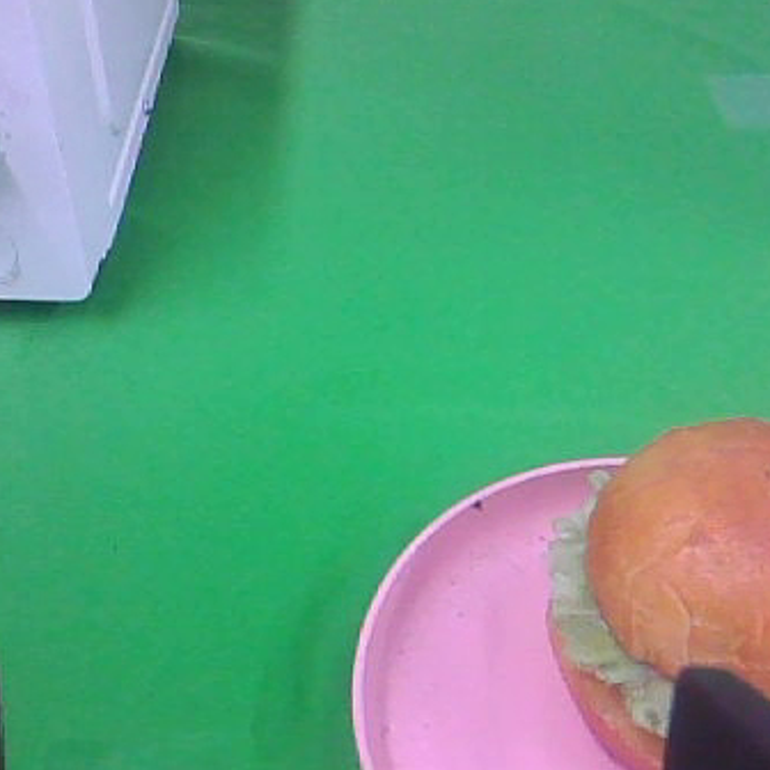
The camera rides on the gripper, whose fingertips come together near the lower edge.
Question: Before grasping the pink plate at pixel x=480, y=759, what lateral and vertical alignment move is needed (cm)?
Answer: Right by 5 cm; down by 16 cm.

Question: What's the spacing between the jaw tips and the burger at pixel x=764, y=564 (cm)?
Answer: 20 cm.

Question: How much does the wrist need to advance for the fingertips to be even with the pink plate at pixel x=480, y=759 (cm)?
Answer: 21 cm.

